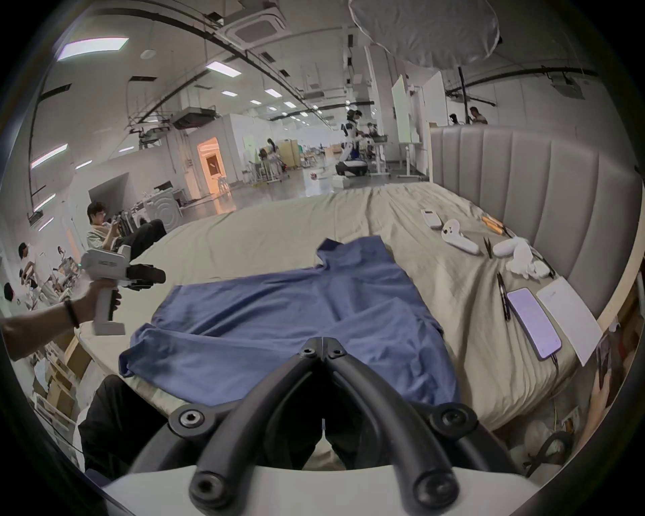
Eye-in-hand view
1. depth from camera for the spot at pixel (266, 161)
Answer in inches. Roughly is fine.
223 inches.
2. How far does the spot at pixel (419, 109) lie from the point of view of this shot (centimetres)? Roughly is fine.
Its depth is about 255 centimetres.
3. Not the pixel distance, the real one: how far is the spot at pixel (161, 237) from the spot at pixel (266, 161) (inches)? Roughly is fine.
Roughly 207 inches in a straight line.
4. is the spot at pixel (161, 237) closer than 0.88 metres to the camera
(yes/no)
No
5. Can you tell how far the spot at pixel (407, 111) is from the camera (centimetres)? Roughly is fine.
Maybe 278 centimetres.
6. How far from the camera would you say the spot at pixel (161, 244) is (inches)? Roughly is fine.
It's about 38 inches away.
